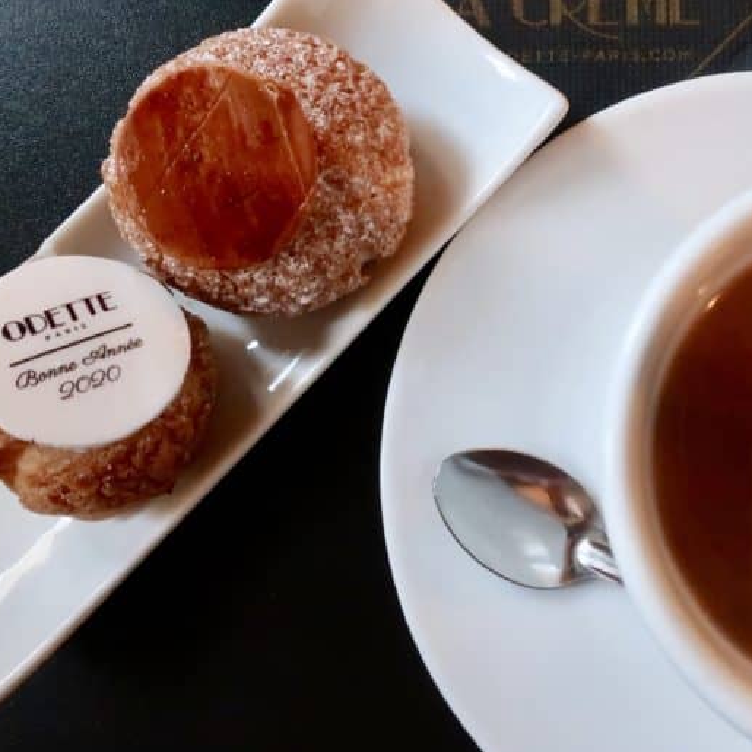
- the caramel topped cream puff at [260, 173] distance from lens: 0.279 metres
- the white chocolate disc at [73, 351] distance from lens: 0.282 metres
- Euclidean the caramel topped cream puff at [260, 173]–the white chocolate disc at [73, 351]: 0.045 metres
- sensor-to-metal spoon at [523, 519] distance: 0.267 metres
